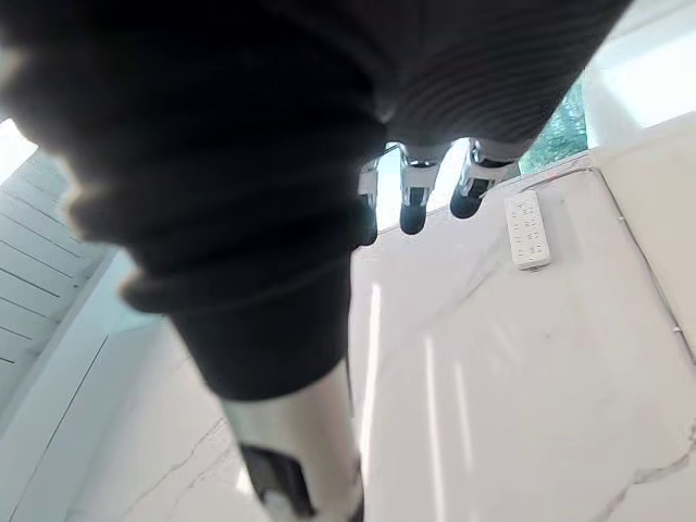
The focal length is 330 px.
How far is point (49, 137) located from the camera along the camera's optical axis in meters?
0.048

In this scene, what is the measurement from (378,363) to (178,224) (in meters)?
0.662

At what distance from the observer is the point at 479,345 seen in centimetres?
58.8

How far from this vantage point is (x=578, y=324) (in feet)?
1.725

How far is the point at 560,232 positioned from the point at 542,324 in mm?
199

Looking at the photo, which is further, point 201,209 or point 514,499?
point 514,499

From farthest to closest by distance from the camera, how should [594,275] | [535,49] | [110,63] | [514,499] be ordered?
[594,275] > [514,499] > [535,49] > [110,63]

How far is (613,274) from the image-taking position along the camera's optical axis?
0.534 meters

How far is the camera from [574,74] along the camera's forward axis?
7.4cm

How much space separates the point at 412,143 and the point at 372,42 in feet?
0.112

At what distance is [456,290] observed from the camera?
668mm

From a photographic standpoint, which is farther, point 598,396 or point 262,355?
point 598,396

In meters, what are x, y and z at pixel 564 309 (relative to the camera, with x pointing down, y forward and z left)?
(0.059, 0.547, -0.376)

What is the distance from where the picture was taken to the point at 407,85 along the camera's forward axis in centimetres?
7.3

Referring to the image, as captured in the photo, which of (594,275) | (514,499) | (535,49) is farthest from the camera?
(594,275)

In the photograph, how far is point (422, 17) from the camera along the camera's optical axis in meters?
0.054

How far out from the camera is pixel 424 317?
0.674 metres

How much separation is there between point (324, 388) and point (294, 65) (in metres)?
0.069

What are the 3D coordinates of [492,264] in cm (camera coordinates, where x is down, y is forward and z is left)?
(-1.8, 66.0, -30.7)

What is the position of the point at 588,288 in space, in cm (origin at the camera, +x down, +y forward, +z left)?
(2.5, 54.4, -41.4)

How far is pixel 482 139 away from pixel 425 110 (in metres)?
0.030

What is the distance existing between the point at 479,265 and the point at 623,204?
25.6cm

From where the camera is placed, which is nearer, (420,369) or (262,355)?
(262,355)
